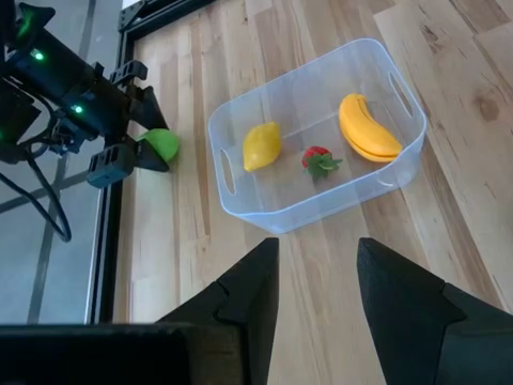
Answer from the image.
Should someone behind the camera, looking the same way, grab the yellow banana with their left or right hand to avoid reaching across their body?
Right
If one person said the yellow banana is left of the yellow lemon and another said the yellow lemon is left of the yellow banana, which claim would be right, the second claim or the first claim?
The second claim
